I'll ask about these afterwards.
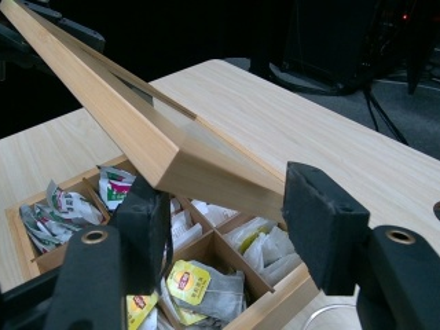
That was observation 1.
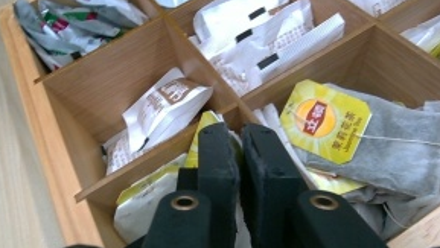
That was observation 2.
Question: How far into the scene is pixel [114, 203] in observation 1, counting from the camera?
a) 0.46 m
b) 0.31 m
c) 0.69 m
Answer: b) 0.31 m

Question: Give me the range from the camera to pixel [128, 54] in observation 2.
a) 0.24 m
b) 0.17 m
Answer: b) 0.17 m

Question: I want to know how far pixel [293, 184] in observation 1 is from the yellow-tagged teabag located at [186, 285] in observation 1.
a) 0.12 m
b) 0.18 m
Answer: b) 0.18 m

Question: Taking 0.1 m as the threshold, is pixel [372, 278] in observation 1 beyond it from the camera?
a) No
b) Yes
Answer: a) No

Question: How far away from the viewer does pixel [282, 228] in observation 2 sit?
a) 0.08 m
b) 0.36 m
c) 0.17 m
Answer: a) 0.08 m

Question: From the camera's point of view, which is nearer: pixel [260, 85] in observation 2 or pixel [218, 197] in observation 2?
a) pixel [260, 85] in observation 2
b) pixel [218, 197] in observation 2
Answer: b) pixel [218, 197] in observation 2

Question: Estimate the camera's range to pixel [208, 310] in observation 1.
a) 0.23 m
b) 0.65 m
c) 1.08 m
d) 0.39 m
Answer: a) 0.23 m

